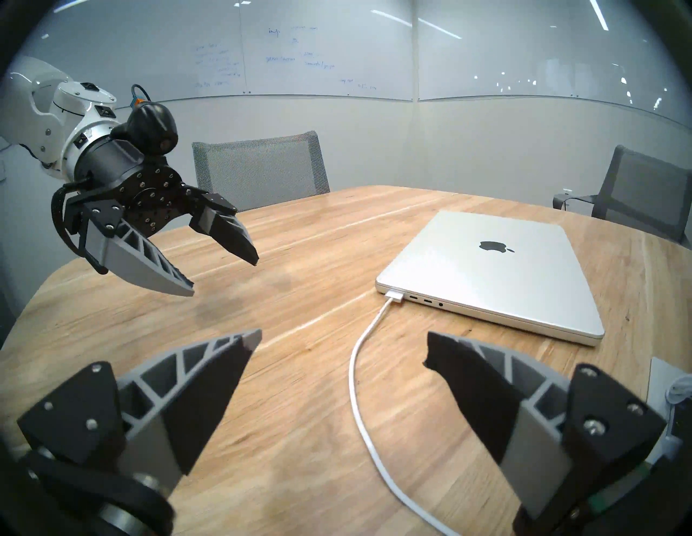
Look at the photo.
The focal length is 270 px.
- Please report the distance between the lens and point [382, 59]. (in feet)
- 7.0 ft, roughly.
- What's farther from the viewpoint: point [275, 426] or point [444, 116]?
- Point [444, 116] sits farther back.
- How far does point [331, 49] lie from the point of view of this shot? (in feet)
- Maybe 6.0 ft.
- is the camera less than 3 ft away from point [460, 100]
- no
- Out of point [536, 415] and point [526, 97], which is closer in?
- Should be point [536, 415].
